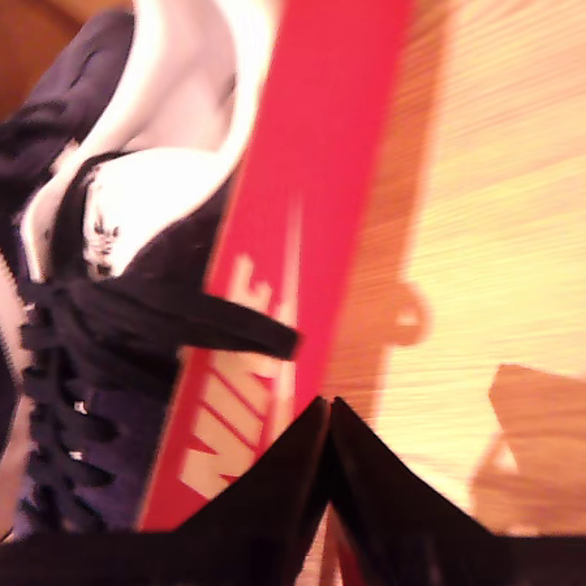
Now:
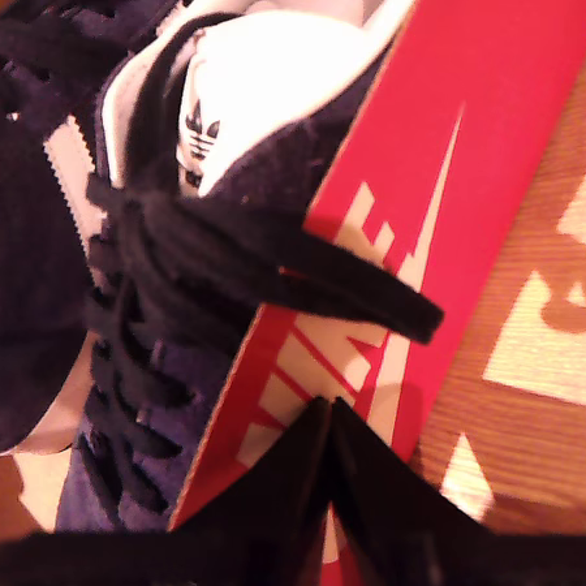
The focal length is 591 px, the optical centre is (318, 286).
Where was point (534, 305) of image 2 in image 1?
[378, 326]
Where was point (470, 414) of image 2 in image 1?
hidden
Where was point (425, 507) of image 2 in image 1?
on the gripper
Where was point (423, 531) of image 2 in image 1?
on the gripper
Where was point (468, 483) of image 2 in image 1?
hidden
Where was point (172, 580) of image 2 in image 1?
on the gripper
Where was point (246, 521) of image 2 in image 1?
on the gripper
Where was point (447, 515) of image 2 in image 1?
on the gripper
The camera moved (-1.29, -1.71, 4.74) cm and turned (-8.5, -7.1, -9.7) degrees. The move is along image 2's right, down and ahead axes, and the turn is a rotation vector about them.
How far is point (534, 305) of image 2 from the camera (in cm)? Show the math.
In image 1: (378, 326)
Lens distortion: small
Corrected for the turn = (378, 326) rotated by (8.5, 7.1, 9.7) degrees = (453, 254)
Shift in x = 453 − 534 = -81 px
Pixels from centre = 453 − 318 = 135 px
Depth = (focal length × move right − pixels from centre × move ahead) / shift = (591 × (-1.29) − 135 × 4.74) / (-81) = (-762.39 − 639.9) / (-81) = -1402.29 / (-81) = 17.3 cm
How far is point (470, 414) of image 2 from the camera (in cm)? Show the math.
In image 1: hidden, so can't triangulate
Depth by eye ≈ 17.6 cm
